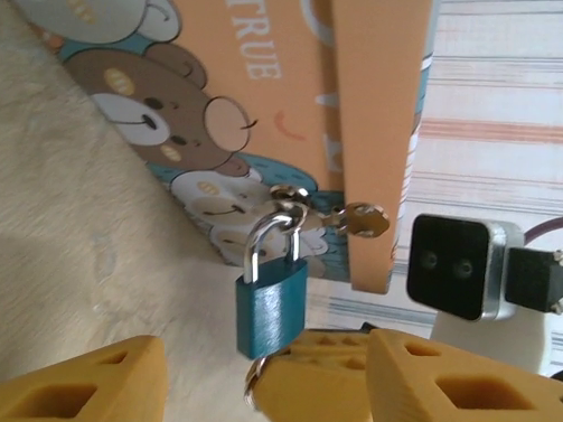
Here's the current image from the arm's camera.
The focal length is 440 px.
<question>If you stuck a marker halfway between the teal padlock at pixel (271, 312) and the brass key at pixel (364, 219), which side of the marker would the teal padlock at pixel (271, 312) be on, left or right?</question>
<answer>left</answer>
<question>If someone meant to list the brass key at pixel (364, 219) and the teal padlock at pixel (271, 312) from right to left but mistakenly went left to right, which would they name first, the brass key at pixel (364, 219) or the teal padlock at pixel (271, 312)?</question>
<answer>the teal padlock</answer>
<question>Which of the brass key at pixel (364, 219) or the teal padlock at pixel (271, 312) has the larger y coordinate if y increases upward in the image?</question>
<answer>the brass key</answer>
